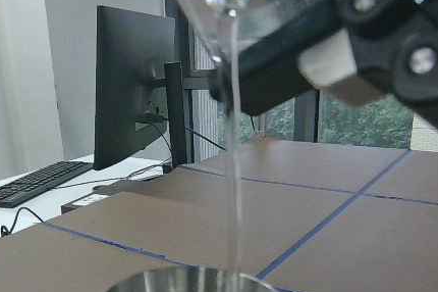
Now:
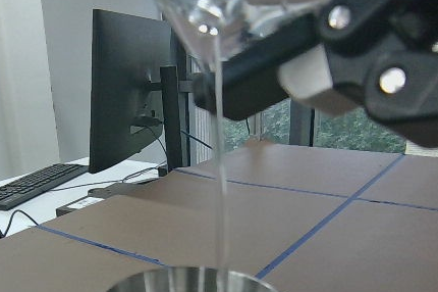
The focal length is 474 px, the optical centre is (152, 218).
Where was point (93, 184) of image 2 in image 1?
[97, 181]
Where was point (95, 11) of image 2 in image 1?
[99, 8]
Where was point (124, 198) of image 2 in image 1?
[129, 195]
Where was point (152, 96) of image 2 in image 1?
[156, 93]
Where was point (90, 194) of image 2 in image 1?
[94, 191]
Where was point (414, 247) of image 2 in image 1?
[420, 242]
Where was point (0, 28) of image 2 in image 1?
[4, 26]
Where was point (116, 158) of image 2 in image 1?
[121, 155]
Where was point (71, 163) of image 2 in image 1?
[75, 161]
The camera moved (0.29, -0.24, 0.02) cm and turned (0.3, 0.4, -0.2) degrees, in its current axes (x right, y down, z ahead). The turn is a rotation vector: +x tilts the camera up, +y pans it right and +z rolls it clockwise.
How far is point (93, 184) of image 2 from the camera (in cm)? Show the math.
Match in image 1: (97, 181)
Lens distortion: small
With the camera's turn undone = (97, 181) rotated by (-0.3, -0.4, 0.2) degrees = (94, 183)
Shift in x = 94 - 93 = 1 px, too small to triangulate
Depth ≈ 142.5 cm
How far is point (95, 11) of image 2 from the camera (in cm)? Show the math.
Match in image 1: (99, 8)
Lens distortion: small
With the camera's turn undone = (99, 8) rotated by (-0.3, -0.4, 0.2) degrees = (97, 11)
Shift in x = 97 - 95 = 2 px, too small to triangulate
Depth ≈ 88.9 cm
